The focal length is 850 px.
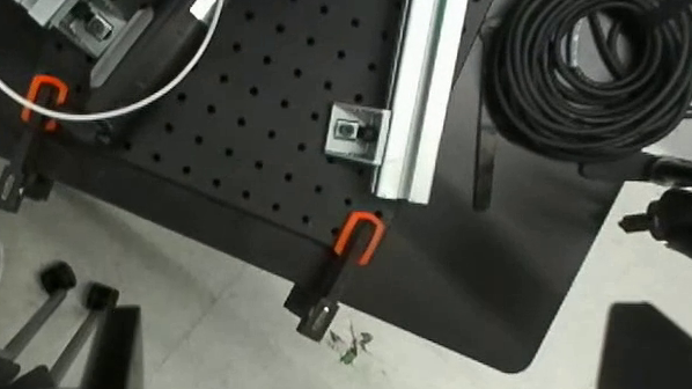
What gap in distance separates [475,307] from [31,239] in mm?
1011

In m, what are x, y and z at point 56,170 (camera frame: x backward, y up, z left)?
(-0.648, 0.019, 0.228)

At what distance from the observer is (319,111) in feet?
2.164

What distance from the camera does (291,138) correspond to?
2.163 feet

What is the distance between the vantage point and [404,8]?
0.652 meters

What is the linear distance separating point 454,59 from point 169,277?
3.182 ft

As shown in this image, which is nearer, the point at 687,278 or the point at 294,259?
the point at 294,259

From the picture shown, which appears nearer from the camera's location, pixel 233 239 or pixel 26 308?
pixel 233 239

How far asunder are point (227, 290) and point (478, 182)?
893mm

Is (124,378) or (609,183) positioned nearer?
(124,378)

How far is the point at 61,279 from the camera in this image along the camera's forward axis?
1.463 metres

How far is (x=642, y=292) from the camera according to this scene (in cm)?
159.0

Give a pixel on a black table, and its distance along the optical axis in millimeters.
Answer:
(468, 294), 708 millimeters

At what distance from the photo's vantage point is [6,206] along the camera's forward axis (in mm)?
625

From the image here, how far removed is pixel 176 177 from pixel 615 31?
1.137 ft

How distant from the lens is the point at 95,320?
145.2cm

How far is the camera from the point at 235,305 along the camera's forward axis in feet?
4.971

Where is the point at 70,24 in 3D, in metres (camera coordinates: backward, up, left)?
(-0.616, 0.126, 0.204)
